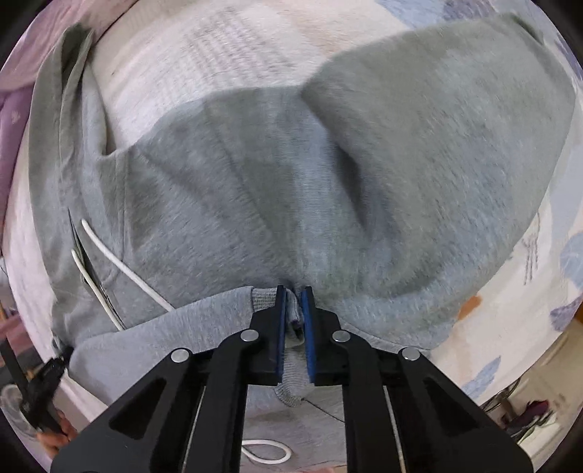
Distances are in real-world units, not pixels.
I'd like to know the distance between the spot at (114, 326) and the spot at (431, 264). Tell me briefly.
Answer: Close to 302 mm.
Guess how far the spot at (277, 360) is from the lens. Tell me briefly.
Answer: Roughly 69 mm.
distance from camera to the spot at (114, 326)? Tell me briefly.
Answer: Close to 179 mm.
